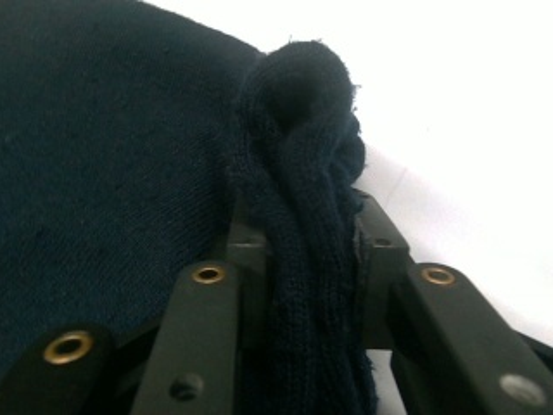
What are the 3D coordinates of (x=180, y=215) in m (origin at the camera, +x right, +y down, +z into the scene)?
(-0.027, 0.002, 0.106)

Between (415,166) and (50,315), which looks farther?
(415,166)

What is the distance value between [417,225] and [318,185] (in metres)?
0.046

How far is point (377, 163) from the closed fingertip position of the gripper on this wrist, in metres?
0.036

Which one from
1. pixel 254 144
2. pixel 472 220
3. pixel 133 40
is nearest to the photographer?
pixel 254 144

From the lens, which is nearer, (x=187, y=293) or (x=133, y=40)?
(x=187, y=293)

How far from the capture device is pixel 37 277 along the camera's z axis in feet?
0.340

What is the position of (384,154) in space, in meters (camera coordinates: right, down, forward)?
(0.036, -0.018, 0.127)

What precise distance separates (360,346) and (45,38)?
0.167 meters

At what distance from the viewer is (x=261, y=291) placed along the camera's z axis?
3.00 inches

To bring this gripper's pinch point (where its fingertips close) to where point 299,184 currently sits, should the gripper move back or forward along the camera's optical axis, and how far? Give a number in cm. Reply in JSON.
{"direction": "back", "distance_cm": 2.9}

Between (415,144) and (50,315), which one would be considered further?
(415,144)

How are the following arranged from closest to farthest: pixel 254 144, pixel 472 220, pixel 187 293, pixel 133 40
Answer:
pixel 187 293
pixel 254 144
pixel 472 220
pixel 133 40

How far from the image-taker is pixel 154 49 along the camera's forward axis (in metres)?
0.138

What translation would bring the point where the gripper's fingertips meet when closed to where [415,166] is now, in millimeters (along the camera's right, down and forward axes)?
(38, -20, 10)

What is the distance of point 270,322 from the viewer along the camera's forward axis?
76 mm

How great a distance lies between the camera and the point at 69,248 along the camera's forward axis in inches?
4.24

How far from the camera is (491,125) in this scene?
12.6 centimetres

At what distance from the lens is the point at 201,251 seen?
0.326 ft

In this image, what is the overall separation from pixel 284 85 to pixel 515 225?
0.078 m

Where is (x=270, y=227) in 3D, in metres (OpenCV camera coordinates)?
(-0.001, 0.004, 0.083)

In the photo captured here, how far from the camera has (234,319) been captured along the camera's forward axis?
6.0 cm

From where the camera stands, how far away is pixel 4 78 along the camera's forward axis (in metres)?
0.145

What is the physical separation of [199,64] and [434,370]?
0.117 m

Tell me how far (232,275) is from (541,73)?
0.443 feet

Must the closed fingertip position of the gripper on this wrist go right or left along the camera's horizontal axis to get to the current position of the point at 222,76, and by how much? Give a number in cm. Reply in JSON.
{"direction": "left", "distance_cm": 2.6}

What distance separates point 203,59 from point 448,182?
9.2 cm
